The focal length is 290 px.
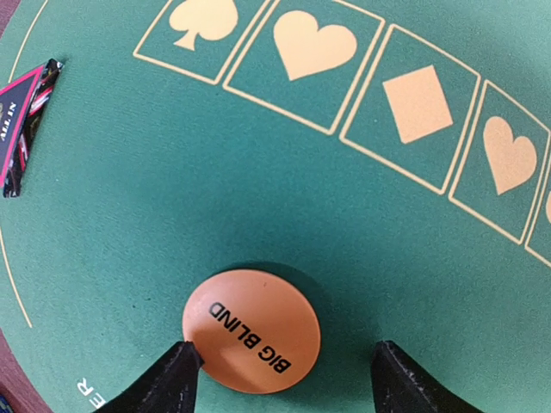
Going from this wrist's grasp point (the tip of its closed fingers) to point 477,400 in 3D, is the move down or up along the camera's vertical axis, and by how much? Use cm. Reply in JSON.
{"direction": "down", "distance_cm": 3.5}

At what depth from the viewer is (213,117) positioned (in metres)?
0.098

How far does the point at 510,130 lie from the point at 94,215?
0.173m

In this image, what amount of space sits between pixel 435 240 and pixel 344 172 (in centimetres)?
4.1

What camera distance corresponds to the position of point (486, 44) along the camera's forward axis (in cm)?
9.2

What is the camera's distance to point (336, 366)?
9.5 cm

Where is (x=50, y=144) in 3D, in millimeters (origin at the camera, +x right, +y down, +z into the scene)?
(-104, -27, 102)

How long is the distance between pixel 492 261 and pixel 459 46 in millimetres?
88

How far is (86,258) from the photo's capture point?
101 mm

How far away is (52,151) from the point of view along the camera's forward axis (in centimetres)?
10.2

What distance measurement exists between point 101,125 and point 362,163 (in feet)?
0.336

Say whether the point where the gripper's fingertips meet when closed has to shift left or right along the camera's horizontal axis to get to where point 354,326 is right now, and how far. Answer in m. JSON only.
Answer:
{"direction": "right", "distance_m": 0.025}

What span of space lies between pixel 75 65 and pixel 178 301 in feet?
0.380

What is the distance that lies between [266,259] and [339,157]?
42 millimetres

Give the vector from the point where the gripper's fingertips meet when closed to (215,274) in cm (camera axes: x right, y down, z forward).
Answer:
(-2.4, -3.1, 0.6)

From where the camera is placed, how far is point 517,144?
91mm

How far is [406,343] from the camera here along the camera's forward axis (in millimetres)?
94

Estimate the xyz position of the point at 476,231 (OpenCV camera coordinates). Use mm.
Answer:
(74, 10, 92)

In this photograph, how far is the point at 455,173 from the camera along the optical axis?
3.66 inches

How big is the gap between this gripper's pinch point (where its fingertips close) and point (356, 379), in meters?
0.030

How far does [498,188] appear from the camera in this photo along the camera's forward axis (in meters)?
0.092

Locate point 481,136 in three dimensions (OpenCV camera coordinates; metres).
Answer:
(0.078, -0.026, 0.092)
